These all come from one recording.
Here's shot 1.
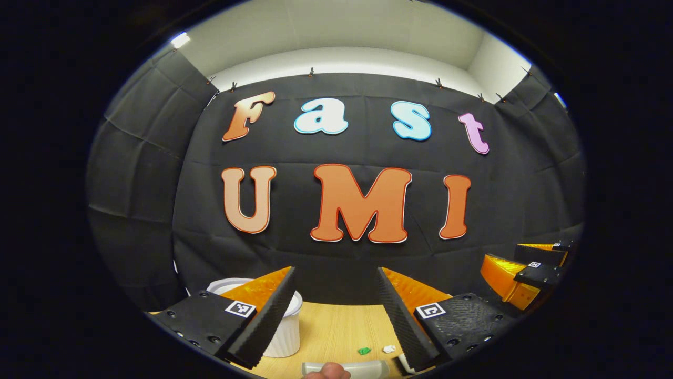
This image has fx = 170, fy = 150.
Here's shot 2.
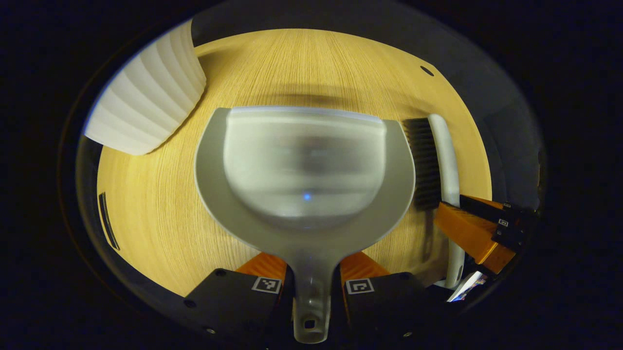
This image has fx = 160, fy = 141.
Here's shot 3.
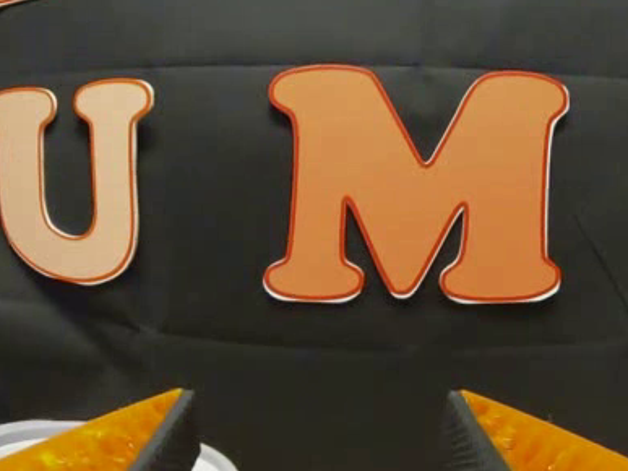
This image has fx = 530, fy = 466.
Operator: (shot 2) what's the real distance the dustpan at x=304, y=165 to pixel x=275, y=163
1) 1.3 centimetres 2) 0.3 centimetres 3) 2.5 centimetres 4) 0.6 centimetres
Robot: 3) 2.5 centimetres
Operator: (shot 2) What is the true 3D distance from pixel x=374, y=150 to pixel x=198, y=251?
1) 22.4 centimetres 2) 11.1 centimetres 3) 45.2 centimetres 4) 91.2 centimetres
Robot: 1) 22.4 centimetres
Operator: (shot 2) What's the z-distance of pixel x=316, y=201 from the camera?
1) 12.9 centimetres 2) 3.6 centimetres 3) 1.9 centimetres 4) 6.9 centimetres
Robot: 1) 12.9 centimetres
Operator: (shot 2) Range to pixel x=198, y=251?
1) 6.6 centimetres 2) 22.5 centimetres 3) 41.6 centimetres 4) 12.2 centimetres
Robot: 4) 12.2 centimetres
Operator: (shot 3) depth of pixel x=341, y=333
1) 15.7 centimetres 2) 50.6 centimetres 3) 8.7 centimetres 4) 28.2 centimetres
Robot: 2) 50.6 centimetres
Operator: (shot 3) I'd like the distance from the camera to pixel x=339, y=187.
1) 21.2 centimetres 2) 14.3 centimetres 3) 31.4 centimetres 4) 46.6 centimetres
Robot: 4) 46.6 centimetres
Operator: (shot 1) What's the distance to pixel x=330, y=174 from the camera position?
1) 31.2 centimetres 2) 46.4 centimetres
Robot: 2) 46.4 centimetres
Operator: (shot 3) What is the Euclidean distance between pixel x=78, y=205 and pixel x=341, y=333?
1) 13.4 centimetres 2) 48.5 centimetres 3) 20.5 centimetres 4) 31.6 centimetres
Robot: 4) 31.6 centimetres
